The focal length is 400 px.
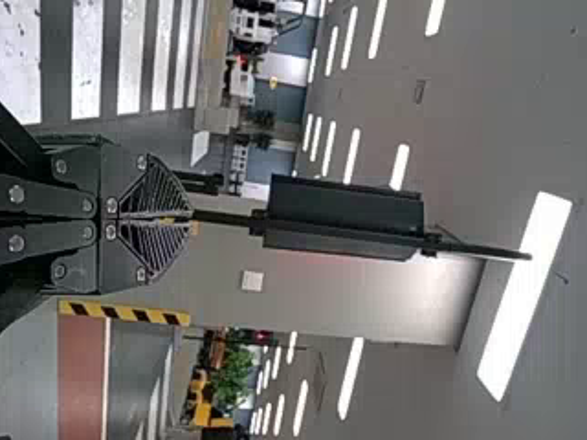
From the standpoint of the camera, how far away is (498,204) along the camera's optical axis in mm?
2543

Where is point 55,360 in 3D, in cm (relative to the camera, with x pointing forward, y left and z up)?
(276.9, 160.8, -95.4)

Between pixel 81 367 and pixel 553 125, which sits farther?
pixel 81 367

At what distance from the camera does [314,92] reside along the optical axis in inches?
384.86

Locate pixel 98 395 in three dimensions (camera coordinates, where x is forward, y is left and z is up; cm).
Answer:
(332.1, 159.2, -143.5)

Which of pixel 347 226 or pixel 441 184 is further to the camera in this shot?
pixel 441 184

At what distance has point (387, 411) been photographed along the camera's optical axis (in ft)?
12.60

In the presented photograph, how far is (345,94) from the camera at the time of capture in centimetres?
762.9

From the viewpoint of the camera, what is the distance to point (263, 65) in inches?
377.08

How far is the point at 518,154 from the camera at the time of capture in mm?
2398

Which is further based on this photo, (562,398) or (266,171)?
(266,171)

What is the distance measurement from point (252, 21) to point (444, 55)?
20.242ft

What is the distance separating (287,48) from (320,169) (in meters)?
3.23

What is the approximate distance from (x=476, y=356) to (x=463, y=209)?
1.06 m

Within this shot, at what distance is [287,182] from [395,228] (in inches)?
20.13

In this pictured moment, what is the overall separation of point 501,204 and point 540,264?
0.54 m

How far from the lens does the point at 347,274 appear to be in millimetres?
2511

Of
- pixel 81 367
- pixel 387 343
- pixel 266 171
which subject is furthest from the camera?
pixel 266 171

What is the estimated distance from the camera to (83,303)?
241.4 centimetres

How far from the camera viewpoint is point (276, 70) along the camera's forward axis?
9643mm

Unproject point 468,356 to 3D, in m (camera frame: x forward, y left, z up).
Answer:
(2.647, -1.199, -0.936)

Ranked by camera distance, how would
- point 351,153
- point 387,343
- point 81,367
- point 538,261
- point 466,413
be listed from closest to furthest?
point 538,261 → point 466,413 → point 81,367 → point 387,343 → point 351,153

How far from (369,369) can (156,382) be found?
3.21m
